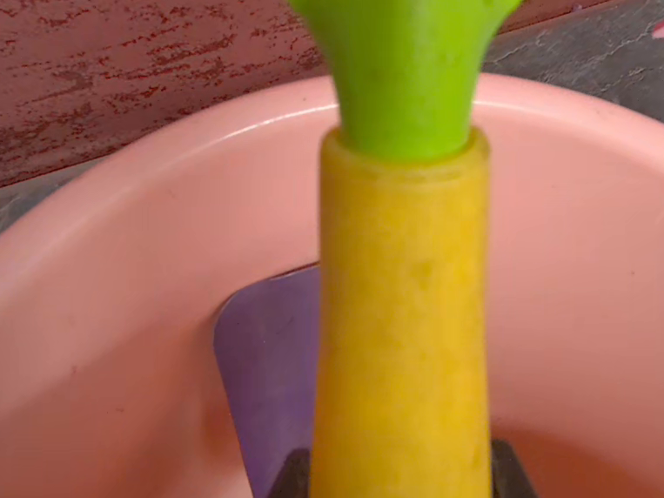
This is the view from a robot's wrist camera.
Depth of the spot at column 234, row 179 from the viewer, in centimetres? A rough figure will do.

15 centimetres

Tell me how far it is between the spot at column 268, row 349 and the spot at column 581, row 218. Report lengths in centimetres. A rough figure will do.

9 centimetres

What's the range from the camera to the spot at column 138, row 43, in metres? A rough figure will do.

0.34 metres

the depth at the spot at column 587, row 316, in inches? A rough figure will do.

7 inches

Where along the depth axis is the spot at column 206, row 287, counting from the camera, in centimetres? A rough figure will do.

17 centimetres

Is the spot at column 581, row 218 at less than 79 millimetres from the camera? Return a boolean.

false

